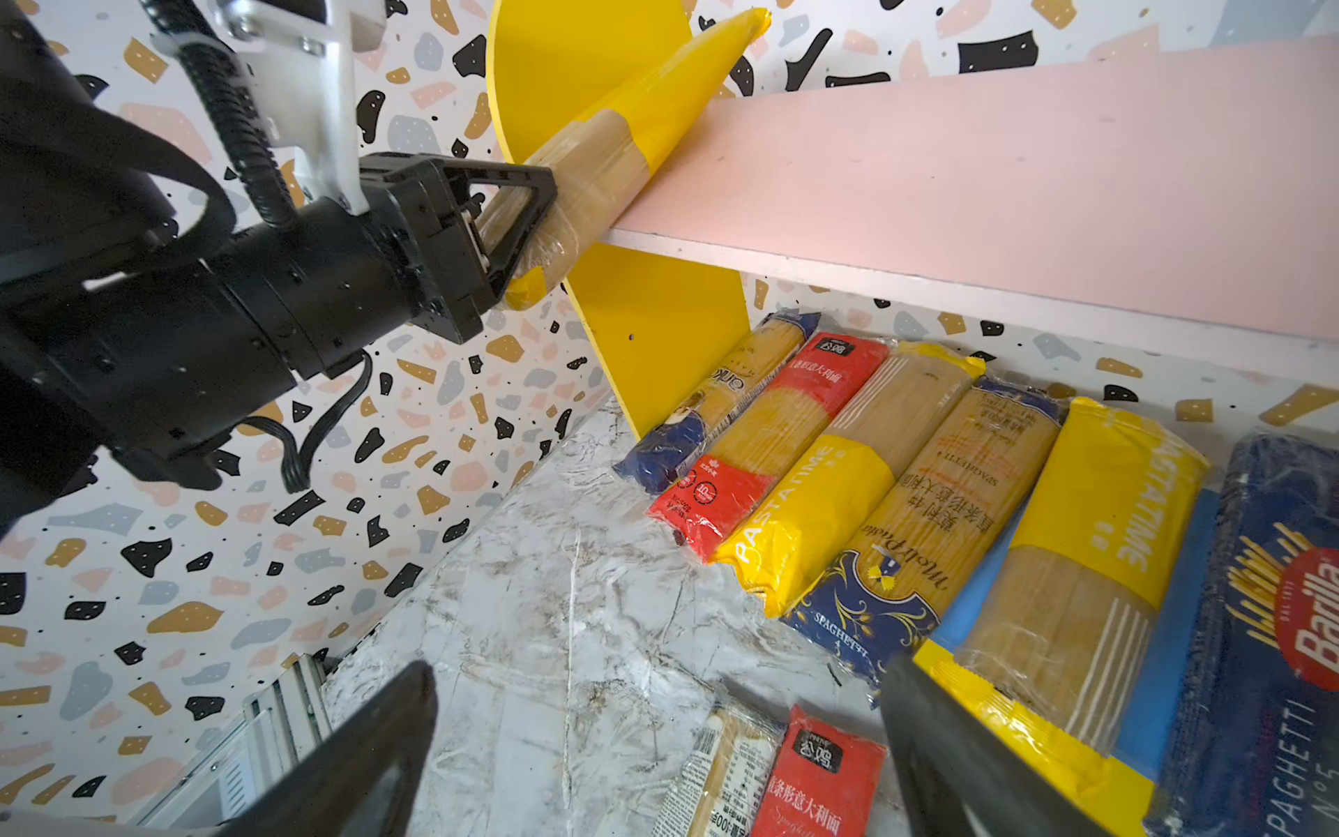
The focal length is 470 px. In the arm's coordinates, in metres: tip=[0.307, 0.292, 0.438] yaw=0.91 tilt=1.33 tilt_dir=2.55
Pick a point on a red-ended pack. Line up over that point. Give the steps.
Red-ended pack: at (825, 774)
Going straight down, the gripper lands at: (672, 708)
Error right in the picture ≈ 0.030 m
Error up in the picture ≈ 0.069 m (as if seen from straight overhead; perspective puts the point's pixel below the landing spot)
Picture right, in the arm's axes = (cos(yaw), sin(yaw)) = (cos(0.91), sin(0.91)) = (0.614, 0.790)
Picture up, in the arm's axes = (-sin(yaw), cos(yaw)) = (-0.790, 0.614)
Move = error right * picture right + error up * picture up = 0.030 * (0.614, 0.790) + 0.069 * (-0.790, 0.614) = (-0.036, 0.066) m
New position = tip + move = (0.307, 0.292) + (-0.036, 0.066) = (0.271, 0.358) m
Distance to move = sqrt((-0.036)^2 + 0.066^2) = 0.075 m
Already lined up (within 0.02 m)? 0.075 >= 0.02, so no
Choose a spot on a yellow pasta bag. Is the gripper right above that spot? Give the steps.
Yellow pasta bag: at (783, 547)
Going straight down, the gripper lands at: (672, 708)
Error right in the picture ≈ 0.035 m
Error up in the picture ≈ 0.173 m
Picture right, in the arm's axes = (cos(yaw), sin(yaw)) = (cos(0.91), sin(0.91)) = (0.614, 0.790)
Picture up, in the arm's axes = (-sin(yaw), cos(yaw)) = (-0.790, 0.614)
Move = error right * picture right + error up * picture up = 0.035 * (0.614, 0.790) + 0.173 * (-0.790, 0.614) = (-0.115, 0.134) m
New position = tip + move = (0.307, 0.292) + (-0.115, 0.134) = (0.192, 0.426) m
Distance to move = sqrt((-0.115)^2 + 0.134^2) = 0.177 m
Lined up (within 0.02 m)? 0.177 >= 0.02, so no
